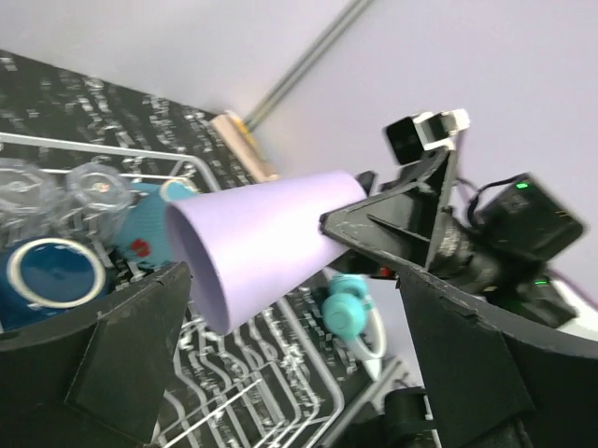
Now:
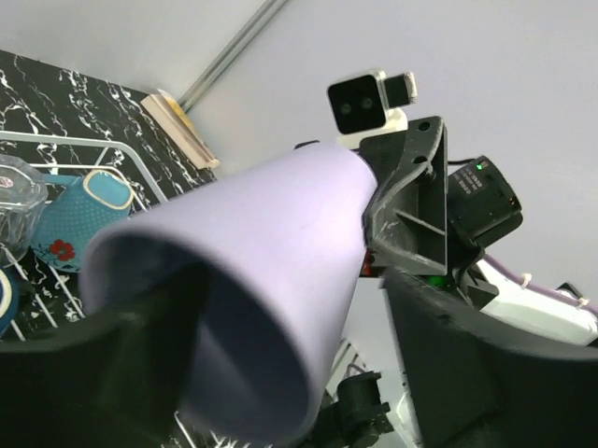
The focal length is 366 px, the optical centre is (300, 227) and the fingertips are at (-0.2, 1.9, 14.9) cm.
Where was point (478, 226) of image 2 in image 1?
[532, 241]
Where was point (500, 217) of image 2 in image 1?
[552, 231]
